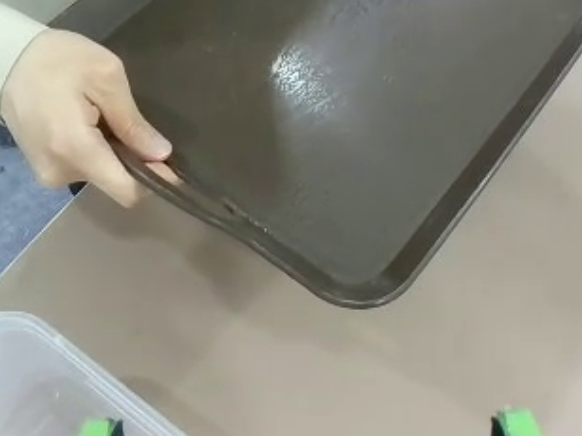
Query: I need to know which is nearer the camera, the point at (237,346) or the point at (393,259).
A: the point at (237,346) B: the point at (393,259)
Result: B
Query: I need to know which is nearer the camera, the point at (216,129) or the point at (554,372).
A: the point at (216,129) B: the point at (554,372)
Result: A
Query: What depth would a depth sensor at the camera report for the point at (42,293)?
A: 0.520 meters B: 0.120 meters C: 0.196 meters D: 0.319 meters
Result: A
Query: I need to know if the point at (473,340) is closer than 0.2 meters to the camera.
A: No B: Yes
Result: A
Query: From the camera, how far is the point at (233,299)?
A: 1.140 meters B: 0.244 meters C: 0.527 meters
Result: C
